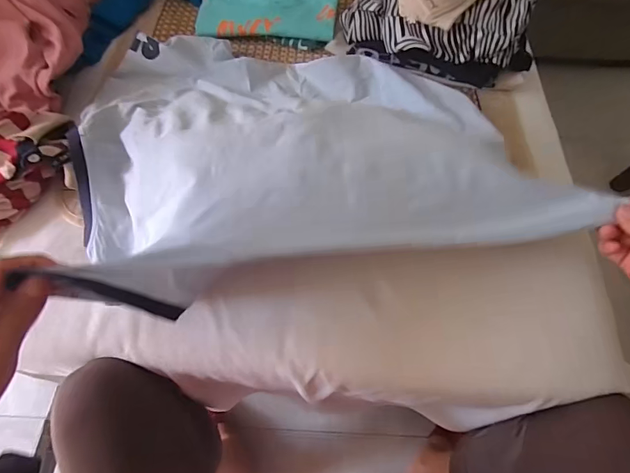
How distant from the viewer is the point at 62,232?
0.467 m

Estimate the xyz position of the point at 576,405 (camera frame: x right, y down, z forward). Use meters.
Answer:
(0.300, 0.194, 0.439)

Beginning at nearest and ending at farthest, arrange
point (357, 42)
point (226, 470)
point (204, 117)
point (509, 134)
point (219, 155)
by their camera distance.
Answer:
point (219, 155), point (204, 117), point (509, 134), point (357, 42), point (226, 470)

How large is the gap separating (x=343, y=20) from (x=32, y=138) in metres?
0.474

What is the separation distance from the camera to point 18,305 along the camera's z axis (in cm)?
26.6

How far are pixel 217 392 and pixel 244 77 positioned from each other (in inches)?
20.11

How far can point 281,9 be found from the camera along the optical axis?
61.7 cm

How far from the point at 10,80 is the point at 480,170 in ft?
1.988

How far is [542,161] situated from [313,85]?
35.7 cm

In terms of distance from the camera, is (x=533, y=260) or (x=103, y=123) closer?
(x=533, y=260)

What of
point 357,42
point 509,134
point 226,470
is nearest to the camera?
point 509,134

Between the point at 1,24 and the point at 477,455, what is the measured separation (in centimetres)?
88.6

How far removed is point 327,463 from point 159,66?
771 millimetres

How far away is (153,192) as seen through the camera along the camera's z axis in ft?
1.321

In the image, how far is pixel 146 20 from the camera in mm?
650

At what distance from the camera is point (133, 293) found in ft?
0.967

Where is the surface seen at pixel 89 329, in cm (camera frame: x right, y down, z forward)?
(-25.3, 10.4, 42.9)

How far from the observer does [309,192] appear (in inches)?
14.54

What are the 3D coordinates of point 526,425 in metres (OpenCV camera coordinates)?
(0.257, 0.229, 0.466)

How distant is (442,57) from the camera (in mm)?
538

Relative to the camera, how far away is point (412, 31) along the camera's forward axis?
0.538m

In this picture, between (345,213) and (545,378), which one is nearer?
(345,213)
